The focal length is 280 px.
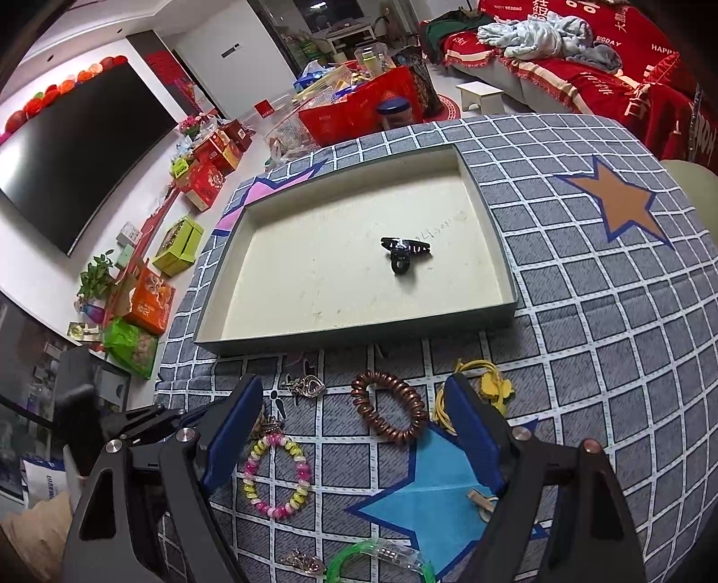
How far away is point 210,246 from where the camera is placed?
15.99 inches

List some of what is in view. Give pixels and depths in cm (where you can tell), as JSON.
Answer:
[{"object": "brown coil hair tie", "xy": [391, 413]}, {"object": "small wooden clip", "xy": [480, 500], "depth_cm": 12.7}, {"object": "tray", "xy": [497, 251], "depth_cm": 19.2}, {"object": "yellow hair tie", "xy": [487, 391]}, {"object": "green bangle", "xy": [382, 561]}, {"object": "heart pendant", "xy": [307, 385], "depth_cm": 21.5}]

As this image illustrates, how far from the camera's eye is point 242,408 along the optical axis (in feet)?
0.302

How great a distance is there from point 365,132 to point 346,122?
5.8 cm

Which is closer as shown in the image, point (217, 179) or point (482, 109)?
point (482, 109)

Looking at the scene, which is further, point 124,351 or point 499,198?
point 124,351

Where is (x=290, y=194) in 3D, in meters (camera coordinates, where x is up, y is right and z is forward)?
(0.146, -0.080, 0.333)

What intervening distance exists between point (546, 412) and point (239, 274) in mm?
348

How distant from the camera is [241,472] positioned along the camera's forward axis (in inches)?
7.76

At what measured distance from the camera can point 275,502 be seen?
0.174 m

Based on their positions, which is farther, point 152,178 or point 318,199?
point 152,178

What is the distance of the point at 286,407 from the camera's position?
0.706 ft

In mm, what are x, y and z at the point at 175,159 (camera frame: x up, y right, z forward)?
(1457, -1741, 2027)

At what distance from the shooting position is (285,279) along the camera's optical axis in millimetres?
286

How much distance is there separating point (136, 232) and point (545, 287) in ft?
7.428

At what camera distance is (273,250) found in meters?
0.322

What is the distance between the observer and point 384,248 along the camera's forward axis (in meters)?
0.254

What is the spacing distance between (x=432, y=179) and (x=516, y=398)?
0.797ft
